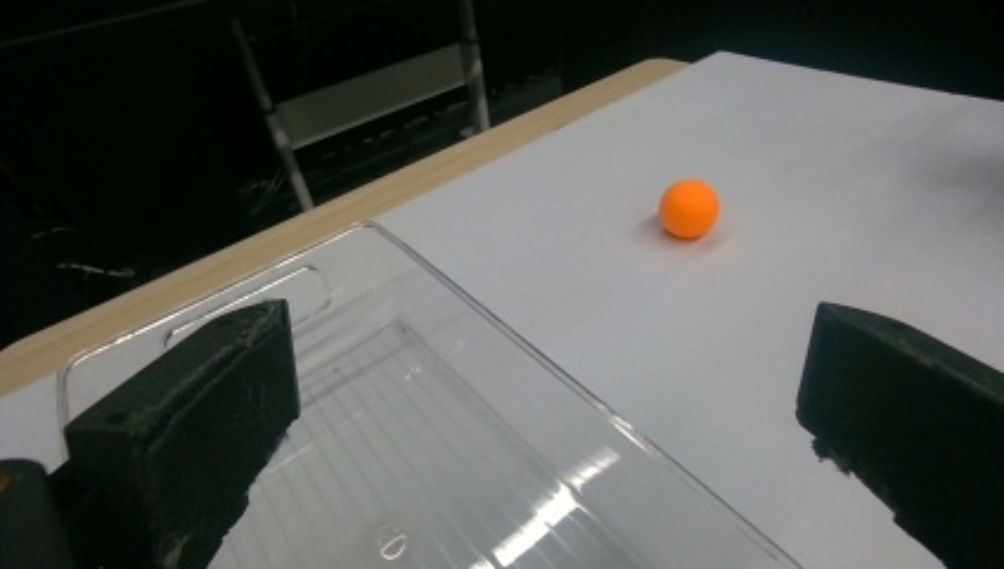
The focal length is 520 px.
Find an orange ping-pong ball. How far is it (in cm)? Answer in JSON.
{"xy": [687, 205], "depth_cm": 35.0}
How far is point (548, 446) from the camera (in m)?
0.26
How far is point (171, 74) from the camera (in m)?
1.15
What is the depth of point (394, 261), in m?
0.29
